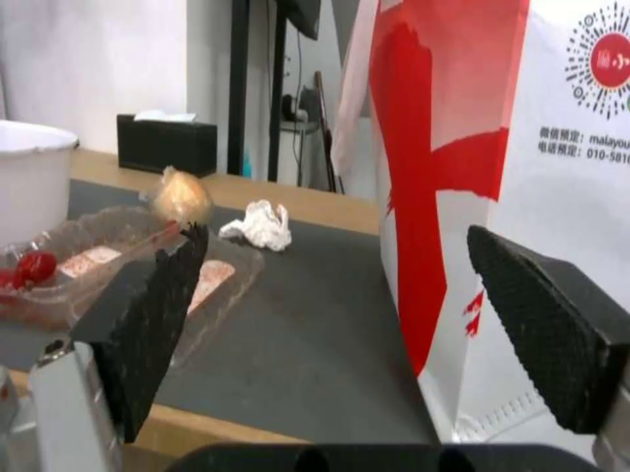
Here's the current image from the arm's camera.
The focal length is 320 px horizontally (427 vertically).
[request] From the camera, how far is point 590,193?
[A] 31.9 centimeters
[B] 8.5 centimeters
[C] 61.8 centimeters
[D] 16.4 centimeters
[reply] D
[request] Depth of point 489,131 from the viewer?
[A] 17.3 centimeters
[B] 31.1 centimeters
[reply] A
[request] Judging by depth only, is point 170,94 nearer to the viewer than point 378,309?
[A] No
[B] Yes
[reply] A
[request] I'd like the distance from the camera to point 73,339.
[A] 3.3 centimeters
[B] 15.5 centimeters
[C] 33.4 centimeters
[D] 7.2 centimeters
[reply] D
